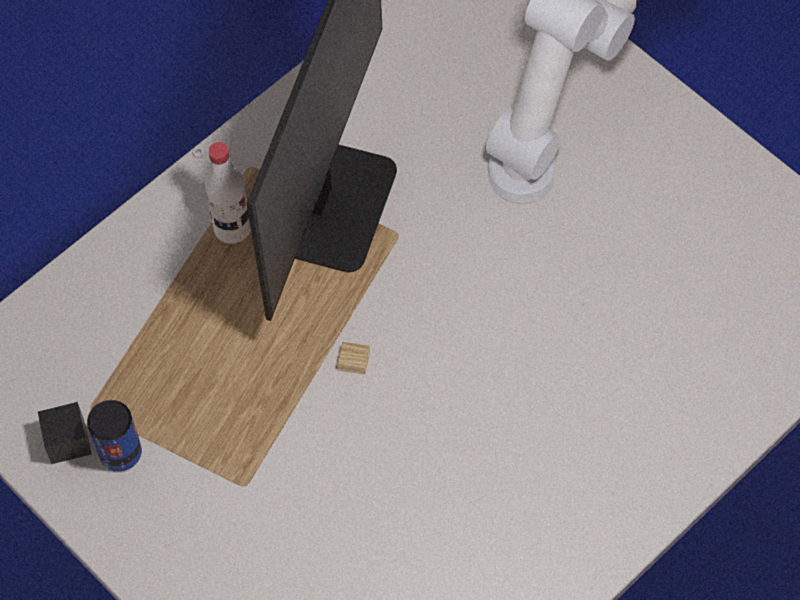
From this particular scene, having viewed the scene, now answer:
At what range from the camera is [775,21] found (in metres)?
4.540

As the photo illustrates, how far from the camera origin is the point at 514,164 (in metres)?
3.284

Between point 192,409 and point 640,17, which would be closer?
point 192,409

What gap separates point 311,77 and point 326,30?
0.242 ft

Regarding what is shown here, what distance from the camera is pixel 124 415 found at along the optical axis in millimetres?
3070

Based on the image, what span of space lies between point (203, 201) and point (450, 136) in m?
0.416

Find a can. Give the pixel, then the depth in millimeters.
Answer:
(114, 435), 3055 millimeters

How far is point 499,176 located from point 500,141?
88 mm

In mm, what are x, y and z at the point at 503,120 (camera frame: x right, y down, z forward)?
(162, -281, 3278)

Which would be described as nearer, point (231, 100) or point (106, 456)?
point (106, 456)

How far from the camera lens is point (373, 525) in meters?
3.111

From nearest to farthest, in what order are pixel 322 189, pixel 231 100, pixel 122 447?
1. pixel 122 447
2. pixel 322 189
3. pixel 231 100

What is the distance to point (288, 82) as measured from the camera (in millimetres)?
3484

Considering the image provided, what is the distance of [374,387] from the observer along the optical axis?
3.217m

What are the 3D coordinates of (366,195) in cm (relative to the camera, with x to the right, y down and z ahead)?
(-5.4, -16.8, 336.4)

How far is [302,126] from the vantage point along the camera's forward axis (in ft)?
9.887

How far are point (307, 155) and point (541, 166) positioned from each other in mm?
411

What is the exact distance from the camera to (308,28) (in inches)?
179.47
